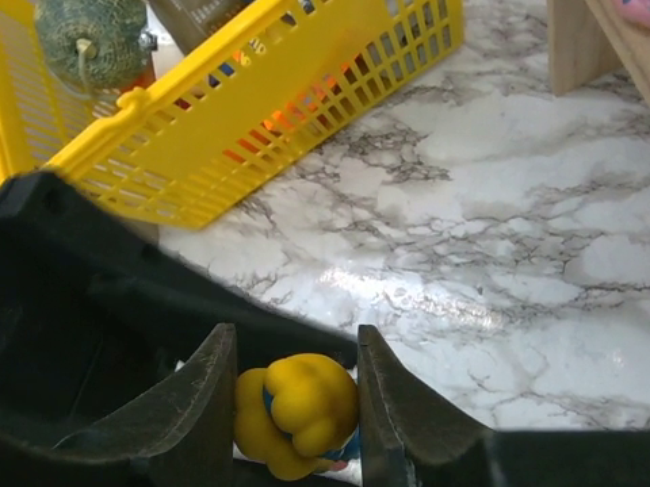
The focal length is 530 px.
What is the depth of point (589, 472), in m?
0.032
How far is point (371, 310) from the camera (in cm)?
54.6
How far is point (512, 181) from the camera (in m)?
0.515
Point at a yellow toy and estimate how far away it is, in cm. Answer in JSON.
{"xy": [297, 406], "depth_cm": 12.0}
